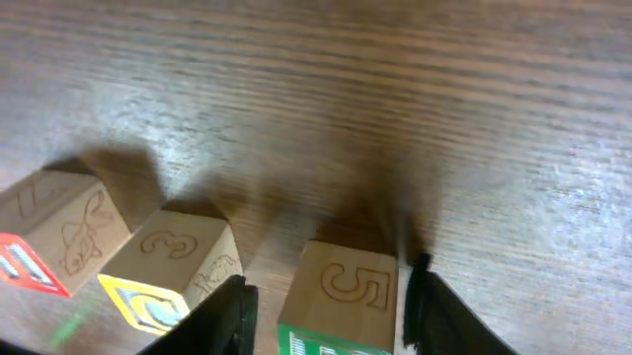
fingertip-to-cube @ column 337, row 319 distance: 0.016 m
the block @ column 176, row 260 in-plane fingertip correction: left by 0.041 m, up by 0.008 m
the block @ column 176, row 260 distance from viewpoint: 0.096 m
